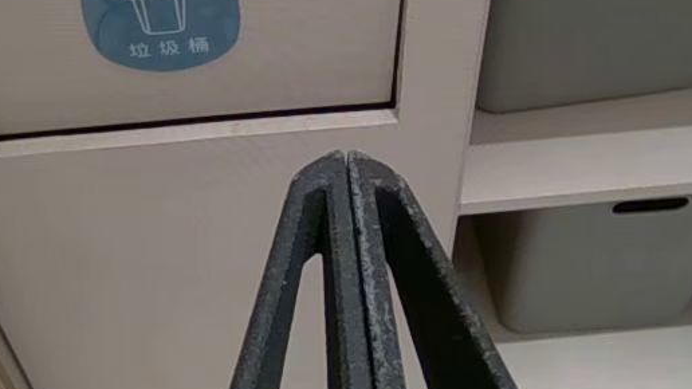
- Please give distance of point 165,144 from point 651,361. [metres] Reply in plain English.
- Close to 0.744 meters.
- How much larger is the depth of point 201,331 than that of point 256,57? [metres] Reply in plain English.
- My estimate is 0.217 meters.
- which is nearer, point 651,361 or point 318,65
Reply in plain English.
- The closer one is point 318,65.
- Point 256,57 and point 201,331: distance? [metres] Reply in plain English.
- Best guess: 0.321 meters.
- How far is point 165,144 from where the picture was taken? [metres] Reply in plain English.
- Estimated at 0.645 meters.
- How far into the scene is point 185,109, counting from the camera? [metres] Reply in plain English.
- Roughly 0.644 meters from the viewpoint.
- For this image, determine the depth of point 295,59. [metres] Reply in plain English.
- Its depth is about 0.620 meters.
